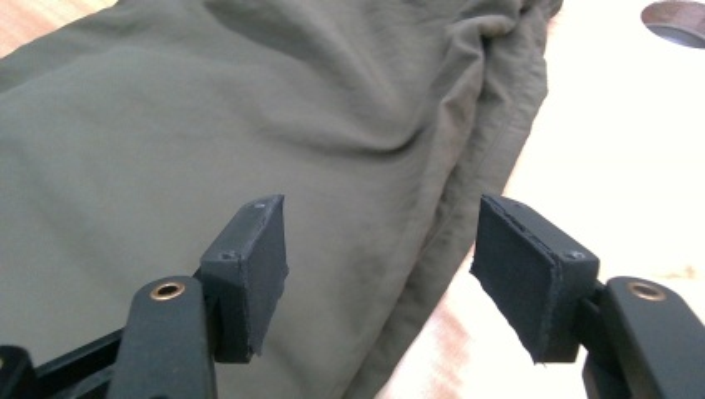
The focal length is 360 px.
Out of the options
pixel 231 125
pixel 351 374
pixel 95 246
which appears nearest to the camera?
pixel 351 374

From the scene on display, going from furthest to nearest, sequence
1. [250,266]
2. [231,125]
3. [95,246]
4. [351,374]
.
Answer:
[231,125]
[95,246]
[351,374]
[250,266]

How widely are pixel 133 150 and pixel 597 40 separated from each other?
256mm

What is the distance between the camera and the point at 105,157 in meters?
0.162

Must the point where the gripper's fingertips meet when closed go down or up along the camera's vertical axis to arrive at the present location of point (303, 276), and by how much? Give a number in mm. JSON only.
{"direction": "down", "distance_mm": 22}

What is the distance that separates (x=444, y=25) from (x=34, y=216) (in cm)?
21.1

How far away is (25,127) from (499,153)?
218 millimetres

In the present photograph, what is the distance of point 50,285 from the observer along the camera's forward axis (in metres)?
0.137

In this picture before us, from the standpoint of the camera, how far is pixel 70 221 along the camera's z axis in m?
0.147

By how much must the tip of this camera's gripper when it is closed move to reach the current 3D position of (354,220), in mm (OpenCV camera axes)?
(-8, 2, 35)

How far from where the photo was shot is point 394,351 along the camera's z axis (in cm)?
12.3

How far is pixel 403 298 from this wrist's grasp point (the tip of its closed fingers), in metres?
0.037

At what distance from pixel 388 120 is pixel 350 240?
62 mm

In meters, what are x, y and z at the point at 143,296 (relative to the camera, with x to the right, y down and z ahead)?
(-0.036, 0.017, 0.063)

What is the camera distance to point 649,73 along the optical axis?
0.623 feet

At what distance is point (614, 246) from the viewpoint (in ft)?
0.460

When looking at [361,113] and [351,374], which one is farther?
[361,113]

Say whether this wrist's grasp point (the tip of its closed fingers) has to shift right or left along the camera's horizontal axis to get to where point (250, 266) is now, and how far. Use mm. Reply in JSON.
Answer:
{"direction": "left", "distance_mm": 28}

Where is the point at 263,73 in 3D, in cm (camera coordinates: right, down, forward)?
(-4.5, -6.4, 18.6)

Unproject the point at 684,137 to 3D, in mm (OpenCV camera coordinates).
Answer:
(154, -29, 166)

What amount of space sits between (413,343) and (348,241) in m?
0.044

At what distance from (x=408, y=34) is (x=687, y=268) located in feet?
0.525

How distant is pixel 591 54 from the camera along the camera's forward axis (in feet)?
0.662

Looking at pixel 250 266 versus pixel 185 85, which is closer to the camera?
pixel 250 266

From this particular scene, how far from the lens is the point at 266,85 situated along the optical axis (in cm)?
18.2

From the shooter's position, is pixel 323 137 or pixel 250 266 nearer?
pixel 250 266

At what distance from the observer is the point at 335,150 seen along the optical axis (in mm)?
165
